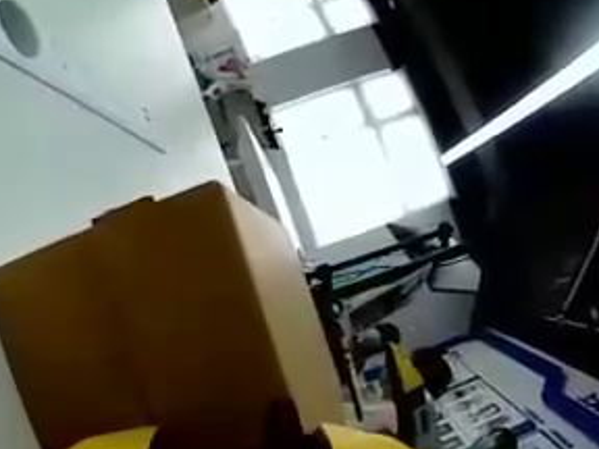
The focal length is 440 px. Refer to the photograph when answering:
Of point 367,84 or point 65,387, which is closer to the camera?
point 65,387

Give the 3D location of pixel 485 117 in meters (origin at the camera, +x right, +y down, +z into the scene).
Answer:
(1.893, -1.065, 4.032)

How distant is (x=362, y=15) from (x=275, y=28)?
3.781 feet

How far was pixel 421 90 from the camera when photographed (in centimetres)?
504.1

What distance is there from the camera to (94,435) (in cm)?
10.2

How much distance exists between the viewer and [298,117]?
507.7 cm

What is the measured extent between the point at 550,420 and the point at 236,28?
5434 millimetres

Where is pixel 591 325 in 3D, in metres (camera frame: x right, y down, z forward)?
(2.888, 0.913, 3.483)

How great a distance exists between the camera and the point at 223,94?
4676 mm

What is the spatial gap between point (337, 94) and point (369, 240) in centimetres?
177.2

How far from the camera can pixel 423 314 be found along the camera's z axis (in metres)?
4.929

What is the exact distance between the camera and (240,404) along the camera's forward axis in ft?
0.338

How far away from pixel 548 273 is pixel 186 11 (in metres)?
4.719

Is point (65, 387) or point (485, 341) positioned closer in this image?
point (65, 387)

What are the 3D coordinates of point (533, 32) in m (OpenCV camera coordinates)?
(1.918, -1.512, 2.890)

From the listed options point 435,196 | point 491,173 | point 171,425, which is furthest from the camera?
point 435,196

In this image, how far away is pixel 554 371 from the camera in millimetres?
3801

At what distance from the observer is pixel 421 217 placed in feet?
17.059

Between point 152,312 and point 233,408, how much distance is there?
0.107 ft

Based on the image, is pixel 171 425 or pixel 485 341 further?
pixel 485 341

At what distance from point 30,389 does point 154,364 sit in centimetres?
4.4

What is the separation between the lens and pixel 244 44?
4984 mm

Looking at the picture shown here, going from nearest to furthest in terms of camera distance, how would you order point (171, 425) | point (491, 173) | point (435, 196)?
point (171, 425), point (491, 173), point (435, 196)
